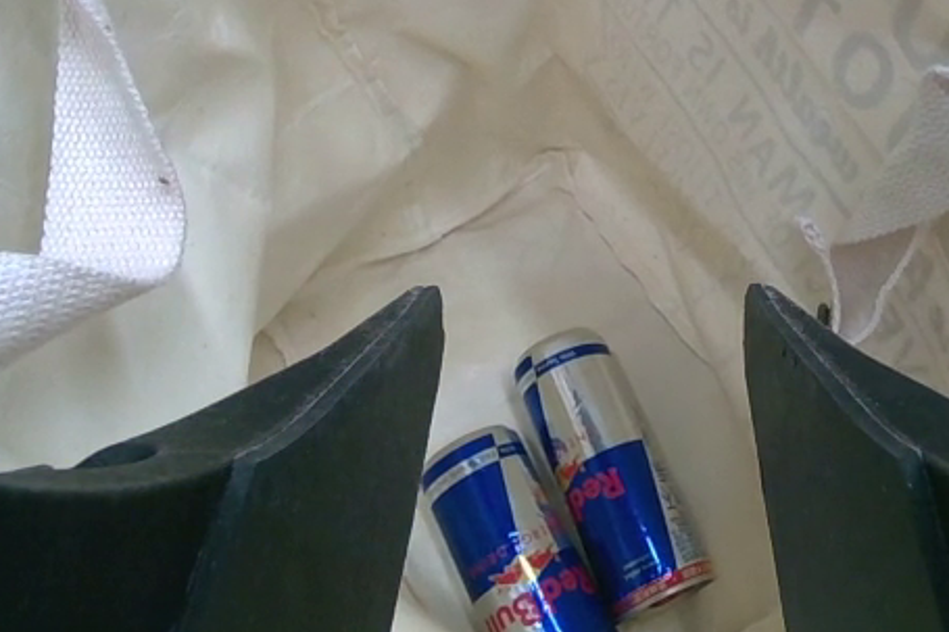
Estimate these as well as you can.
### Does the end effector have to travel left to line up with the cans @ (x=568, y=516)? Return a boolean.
true

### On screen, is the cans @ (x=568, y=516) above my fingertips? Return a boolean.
false

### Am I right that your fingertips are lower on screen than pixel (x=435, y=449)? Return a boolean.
false

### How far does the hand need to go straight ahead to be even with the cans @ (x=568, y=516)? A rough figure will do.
6 centimeters

